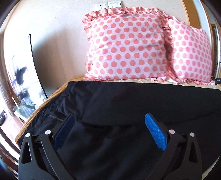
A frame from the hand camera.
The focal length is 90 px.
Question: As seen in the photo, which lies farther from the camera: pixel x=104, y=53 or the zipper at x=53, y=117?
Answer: Pixel x=104, y=53 is the more distant one.

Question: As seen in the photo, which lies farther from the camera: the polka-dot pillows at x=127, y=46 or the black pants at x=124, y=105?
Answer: The polka-dot pillows is the more distant one.

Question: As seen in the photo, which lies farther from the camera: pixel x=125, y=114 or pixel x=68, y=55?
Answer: Pixel x=68, y=55 is the more distant one.

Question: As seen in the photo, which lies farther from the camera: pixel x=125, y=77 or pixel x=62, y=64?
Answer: Pixel x=62, y=64 is the more distant one.

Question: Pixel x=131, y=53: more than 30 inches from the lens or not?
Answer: no

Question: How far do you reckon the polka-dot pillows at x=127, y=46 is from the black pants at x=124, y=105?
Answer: That's roughly 11.3 inches.

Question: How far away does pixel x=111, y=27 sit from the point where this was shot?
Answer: I'd estimate 13.7 inches.

